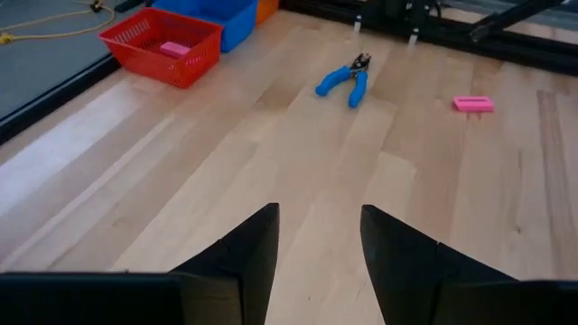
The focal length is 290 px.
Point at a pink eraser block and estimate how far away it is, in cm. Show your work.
Position in the image: (468, 103)
Edge pixels: (454, 103), (492, 103)
Span in the image = 492 - 454 = 38 px
True span ≈ 5.4 cm
Distance from the camera = focal length · true span / span in the image = 290 · 5.4 / 38 = 41.2 cm
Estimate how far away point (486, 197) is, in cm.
32.7
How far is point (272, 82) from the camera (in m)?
0.456
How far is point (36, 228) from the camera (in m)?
0.291
